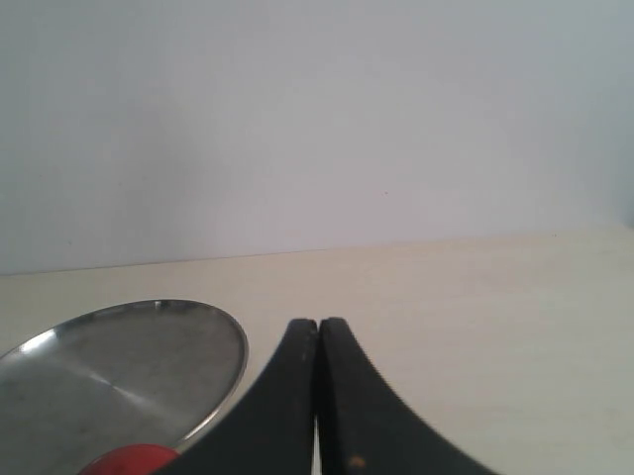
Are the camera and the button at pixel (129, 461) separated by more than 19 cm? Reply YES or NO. YES
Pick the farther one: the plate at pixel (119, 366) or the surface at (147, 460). The plate at pixel (119, 366)
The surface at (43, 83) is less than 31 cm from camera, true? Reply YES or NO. NO
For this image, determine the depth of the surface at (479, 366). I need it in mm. About 444 mm
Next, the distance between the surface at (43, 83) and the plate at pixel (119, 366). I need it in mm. About 360 mm
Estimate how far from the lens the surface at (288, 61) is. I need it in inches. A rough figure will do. About 23 in
